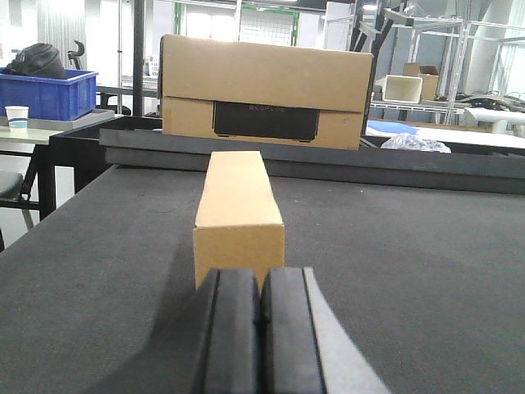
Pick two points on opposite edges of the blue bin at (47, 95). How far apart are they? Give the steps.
Real span ≈ 15.5 cm
Edge pixels: (47, 119), (48, 78)
Span in pixels = √((48 − 47)² + (119 − 78)²) = 41 px
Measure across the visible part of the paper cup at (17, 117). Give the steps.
Real span ≈ 8.7 cm
Edge pixels: (17, 106), (17, 130)
Span in pixels = 130 − 106 = 24 px
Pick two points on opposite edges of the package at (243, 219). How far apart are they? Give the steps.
Real span ≈ 5.4 cm
Edge pixels: (195, 219), (282, 219)
Span in pixels = 282 − 195 = 87 px
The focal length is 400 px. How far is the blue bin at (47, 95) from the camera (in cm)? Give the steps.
Distance = focal length × real span ÷ span in pixels = 400 × 15.5 ÷ 41 = 151.2 cm
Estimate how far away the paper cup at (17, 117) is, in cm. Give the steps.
Distance = focal length × real span ÷ span in pixels = 400 × 8.7 ÷ 24 = 145.0 cm
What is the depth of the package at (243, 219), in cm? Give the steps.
Distance = focal length × real span ÷ span in pixels = 400 × 5.4 ÷ 87 = 24.8 cm
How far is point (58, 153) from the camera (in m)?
1.357
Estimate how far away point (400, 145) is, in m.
1.674
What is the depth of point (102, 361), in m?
0.334
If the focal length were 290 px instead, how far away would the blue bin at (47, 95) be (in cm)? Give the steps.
Distance = focal length × real span ÷ span in pixels = 290 × 15.5 ÷ 41 = 109.6 cm
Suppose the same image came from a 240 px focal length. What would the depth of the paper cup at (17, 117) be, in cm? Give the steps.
Distance = focal length × real span ÷ span in pixels = 240 × 8.7 ÷ 24 = 87.0 cm
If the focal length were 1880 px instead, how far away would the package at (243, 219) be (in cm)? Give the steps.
Distance = focal length × real span ÷ span in pixels = 1880 × 5.4 ÷ 87 = 116.7 cm
